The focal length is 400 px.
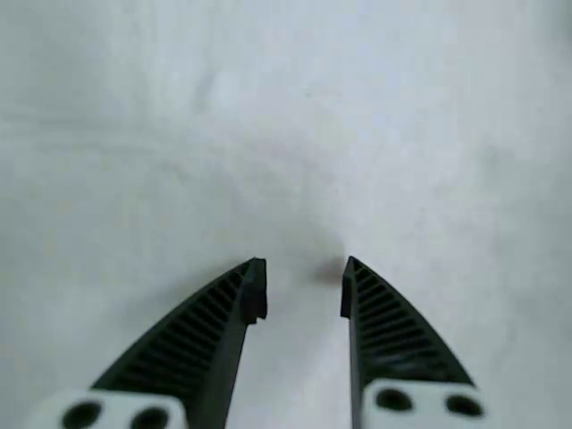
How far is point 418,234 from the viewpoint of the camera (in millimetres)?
126

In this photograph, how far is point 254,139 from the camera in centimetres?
12.3

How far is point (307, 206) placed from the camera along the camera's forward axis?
0.411ft

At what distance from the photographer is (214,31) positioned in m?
0.120

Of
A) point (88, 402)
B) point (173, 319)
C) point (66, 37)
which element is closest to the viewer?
point (88, 402)

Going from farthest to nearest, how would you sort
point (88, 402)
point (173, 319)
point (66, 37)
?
point (66, 37)
point (173, 319)
point (88, 402)

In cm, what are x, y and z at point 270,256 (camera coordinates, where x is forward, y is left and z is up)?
(12.7, 0.5, -1.3)

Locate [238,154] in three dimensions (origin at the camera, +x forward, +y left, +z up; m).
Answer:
(0.124, 0.015, 0.018)

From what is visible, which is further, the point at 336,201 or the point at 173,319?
the point at 336,201

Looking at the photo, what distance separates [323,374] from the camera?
0.429 feet

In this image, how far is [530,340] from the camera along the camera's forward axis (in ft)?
0.423

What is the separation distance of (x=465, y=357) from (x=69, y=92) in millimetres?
148

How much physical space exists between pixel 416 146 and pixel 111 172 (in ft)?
0.308

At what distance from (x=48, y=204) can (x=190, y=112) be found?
0.174 ft

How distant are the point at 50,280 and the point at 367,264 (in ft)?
0.330

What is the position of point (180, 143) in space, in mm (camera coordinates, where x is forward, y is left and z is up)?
(124, 32, 21)

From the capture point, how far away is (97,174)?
4.92 inches

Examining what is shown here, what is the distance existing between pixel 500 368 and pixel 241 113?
4.53 inches

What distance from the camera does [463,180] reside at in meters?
0.124

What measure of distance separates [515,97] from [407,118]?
32 mm

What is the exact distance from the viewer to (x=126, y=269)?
0.128 meters

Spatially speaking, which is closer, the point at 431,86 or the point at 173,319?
the point at 173,319

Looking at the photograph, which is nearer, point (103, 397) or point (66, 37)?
point (103, 397)
